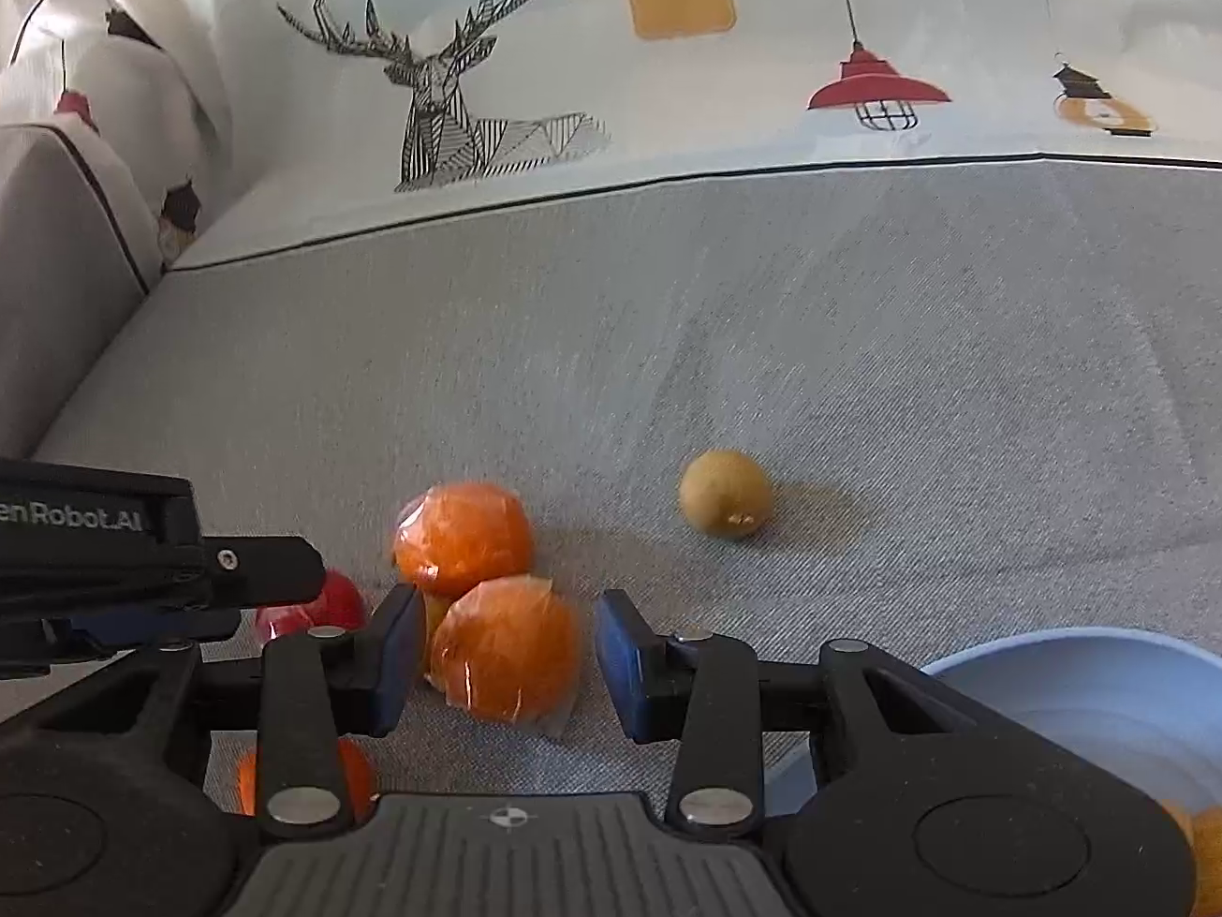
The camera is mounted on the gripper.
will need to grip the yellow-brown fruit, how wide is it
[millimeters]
29
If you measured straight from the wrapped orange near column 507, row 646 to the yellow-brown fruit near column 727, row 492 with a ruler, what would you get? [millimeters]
75
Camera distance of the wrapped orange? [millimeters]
164
